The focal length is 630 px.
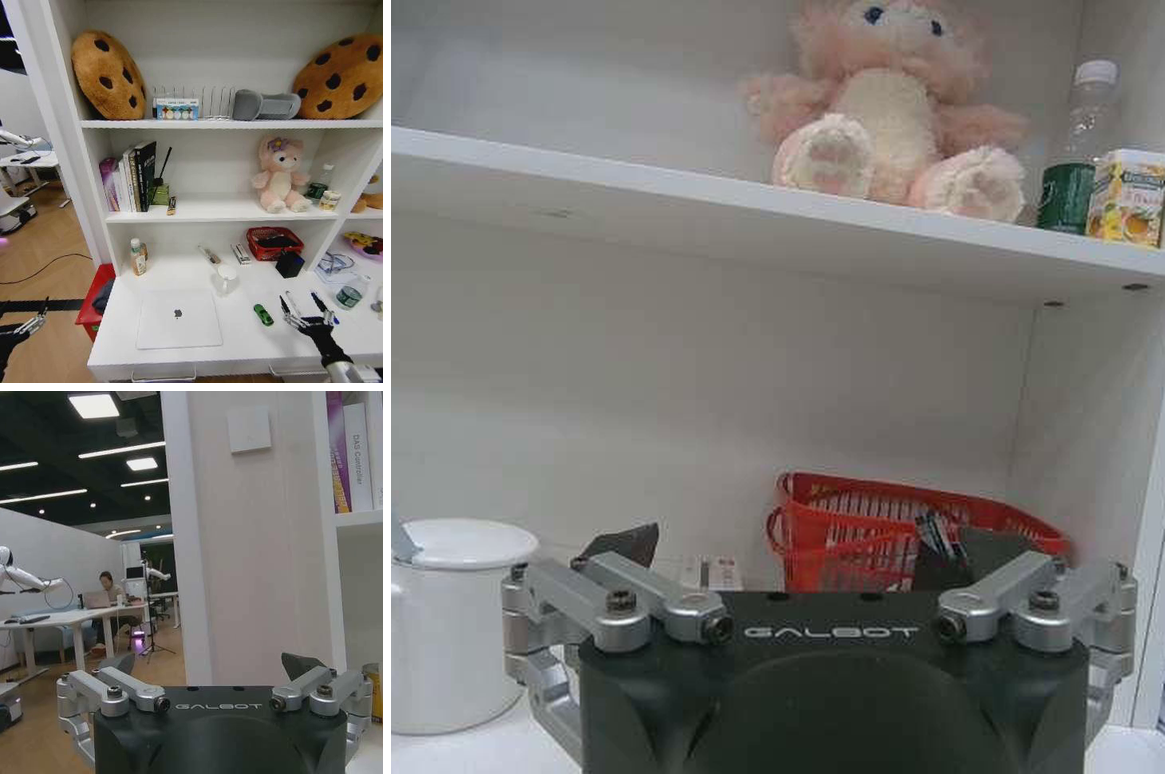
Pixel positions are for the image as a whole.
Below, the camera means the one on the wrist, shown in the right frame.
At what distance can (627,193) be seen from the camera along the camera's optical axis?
1.427 ft

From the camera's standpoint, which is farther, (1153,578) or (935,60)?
(935,60)

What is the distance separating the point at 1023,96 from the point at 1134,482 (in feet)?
1.42

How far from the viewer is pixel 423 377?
0.66m

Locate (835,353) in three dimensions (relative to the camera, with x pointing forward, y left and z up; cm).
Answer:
(67.4, -6.1, 3.5)

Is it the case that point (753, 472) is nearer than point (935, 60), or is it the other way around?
point (935, 60)

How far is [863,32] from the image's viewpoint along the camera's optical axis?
0.55m

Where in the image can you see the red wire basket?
[871, 534]

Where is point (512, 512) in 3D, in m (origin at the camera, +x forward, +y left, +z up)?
(0.668, 0.281, -0.133)

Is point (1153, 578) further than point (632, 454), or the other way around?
point (632, 454)

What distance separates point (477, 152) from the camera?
1.385 feet

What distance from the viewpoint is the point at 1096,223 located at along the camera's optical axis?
0.49 meters

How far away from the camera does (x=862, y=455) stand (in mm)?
679

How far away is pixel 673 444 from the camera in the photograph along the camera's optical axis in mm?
672

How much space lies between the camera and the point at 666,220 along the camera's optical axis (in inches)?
19.91

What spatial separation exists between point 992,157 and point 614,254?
1.267 ft

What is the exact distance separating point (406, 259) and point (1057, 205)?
2.091 feet

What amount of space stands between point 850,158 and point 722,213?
0.10 m
